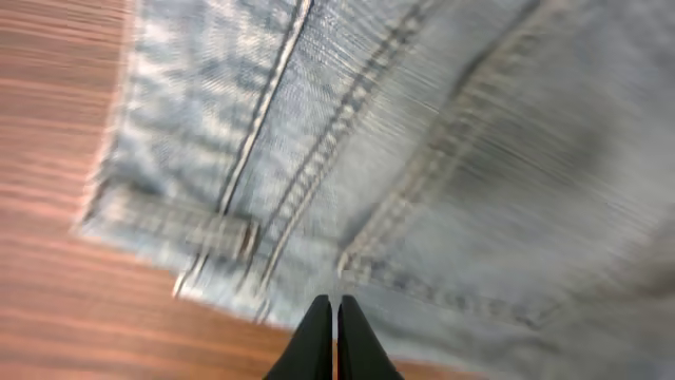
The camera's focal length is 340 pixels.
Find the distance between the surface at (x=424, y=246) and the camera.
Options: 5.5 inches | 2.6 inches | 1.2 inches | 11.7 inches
5.5 inches
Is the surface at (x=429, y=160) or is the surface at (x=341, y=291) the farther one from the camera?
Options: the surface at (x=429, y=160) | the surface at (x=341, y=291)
the surface at (x=341, y=291)
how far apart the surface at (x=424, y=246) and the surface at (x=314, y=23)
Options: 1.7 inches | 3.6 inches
3.6 inches
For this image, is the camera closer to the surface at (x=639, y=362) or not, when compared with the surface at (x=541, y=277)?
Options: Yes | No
No
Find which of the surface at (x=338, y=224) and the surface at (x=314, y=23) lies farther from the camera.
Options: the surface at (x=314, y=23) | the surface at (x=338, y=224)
the surface at (x=338, y=224)
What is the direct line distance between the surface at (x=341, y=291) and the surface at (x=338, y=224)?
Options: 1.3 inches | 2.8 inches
1.3 inches
